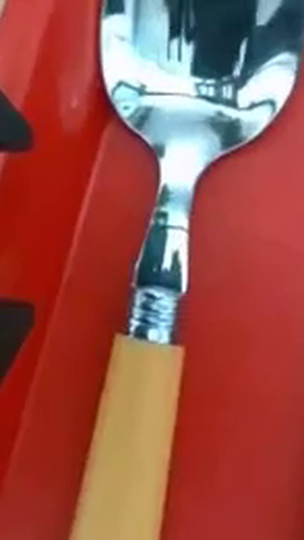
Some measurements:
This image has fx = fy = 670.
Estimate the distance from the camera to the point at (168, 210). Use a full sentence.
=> In camera coordinates, the point at (168, 210) has a depth of 13.9cm.
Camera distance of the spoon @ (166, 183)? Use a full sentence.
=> From where the picture was taken, the spoon @ (166, 183) is about 13.9cm away.
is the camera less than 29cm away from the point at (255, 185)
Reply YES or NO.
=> YES
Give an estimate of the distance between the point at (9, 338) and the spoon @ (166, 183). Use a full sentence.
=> The 3D distance between the point at (9, 338) and the spoon @ (166, 183) comes to 5.6cm.
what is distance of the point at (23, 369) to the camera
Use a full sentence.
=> The depth of the point at (23, 369) is 14.4cm.
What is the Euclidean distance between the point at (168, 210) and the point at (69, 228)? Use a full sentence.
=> From the point at (168, 210) to the point at (69, 228) it is 2.3cm.
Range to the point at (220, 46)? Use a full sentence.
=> The camera depth at the point at (220, 46) is 13.7cm.
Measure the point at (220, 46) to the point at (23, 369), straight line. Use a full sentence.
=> In the real scene, the point at (220, 46) and the point at (23, 369) are separated by 7.9cm, point to point.
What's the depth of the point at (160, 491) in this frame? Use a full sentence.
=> The point at (160, 491) has a depth from the camera of 13.3cm.
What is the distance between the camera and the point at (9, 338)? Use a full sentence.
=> Looking through the camera, the point at (9, 338) is about 9.7cm away.
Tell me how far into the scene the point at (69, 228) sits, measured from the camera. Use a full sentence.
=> As far as I can tell, the point at (69, 228) is 14.7cm from the camera.
